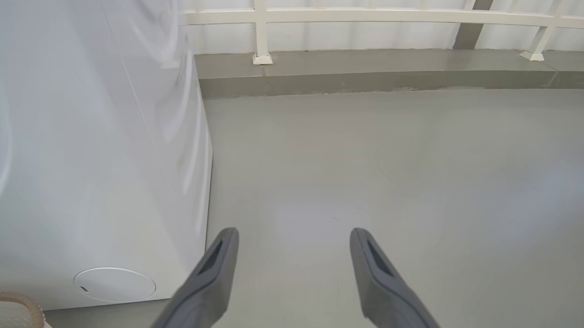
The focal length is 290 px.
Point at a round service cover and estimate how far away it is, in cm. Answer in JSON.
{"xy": [114, 283], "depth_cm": 38.5}
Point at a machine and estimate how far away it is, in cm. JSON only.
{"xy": [60, 156], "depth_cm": 23.8}
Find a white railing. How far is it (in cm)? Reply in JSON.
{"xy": [376, 15], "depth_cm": 93.5}
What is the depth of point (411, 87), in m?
1.02
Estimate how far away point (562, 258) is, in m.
0.51
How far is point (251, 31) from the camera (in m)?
0.98
